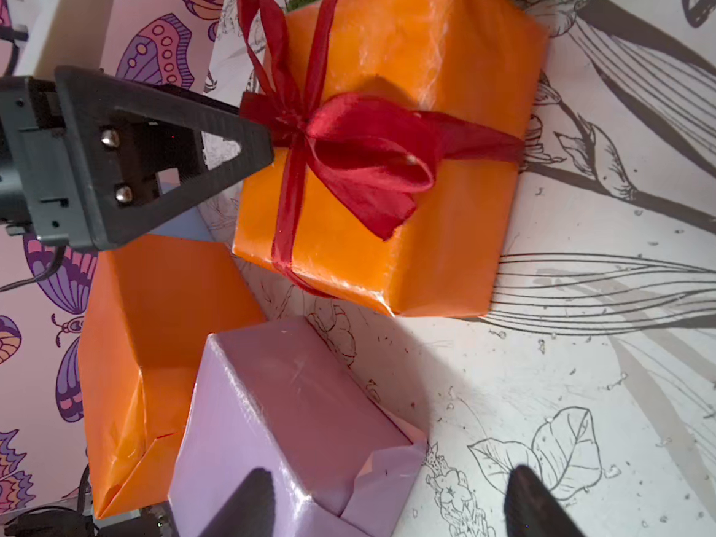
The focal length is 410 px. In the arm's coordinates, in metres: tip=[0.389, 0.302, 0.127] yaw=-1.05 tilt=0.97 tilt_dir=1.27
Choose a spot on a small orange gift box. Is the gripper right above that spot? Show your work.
Small orange gift box: pixel (170, 293)
Where the gripper would land: (581, 423)
Gap right in the picture ≈ -0.292 m
Gap up in the picture ≈ 0.066 m
Picture right, in the arm's axes = (cos(yaw), sin(yaw)) = (cos(-1.05), sin(-1.05)) = (0.498, -0.867)
Picture up, in the arm's axes = (-sin(yaw), cos(yaw)) = (0.867, 0.498)
Move = gap right × picture right + gap up × picture up = -0.292 × (0.498, -0.867) + 0.066 × (0.867, 0.498) = (-0.088, 0.286) m
Goal = tip + move = (0.389, 0.302) + (-0.088, 0.286) = (0.301, 0.588) m
Length of the move = √((-0.088)² + 0.286²) = 0.299 m
Lined up (within 0.02 m)? 0.299 ≥ 0.02, so no
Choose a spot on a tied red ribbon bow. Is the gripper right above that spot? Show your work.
Tied red ribbon bow: pixel (374, 147)
Where the gripper would land: (581, 423)
Gap right in the picture ≈ -0.033 m
Gap up in the picture ≈ 0.097 m
Picture right, in the arm's axes = (cos(yaw), sin(yaw)) = (cos(-1.05), sin(-1.05)) = (0.498, -0.867)
Picture up, in the arm's axes = (-sin(yaw), cos(yaw)) = (0.867, 0.498)
Move = gap right × picture right + gap up × picture up = -0.033 × (0.498, -0.867) + 0.097 × (0.867, 0.498) = (0.068, 0.077) m
Goal = tip + move = (0.389, 0.302) + (0.068, 0.077) = (0.457, 0.379) m
Length of the move = √(0.068² + 0.077²) = 0.103 m
Lined up (within 0.02 m)? 0.103 ≥ 0.02, so no
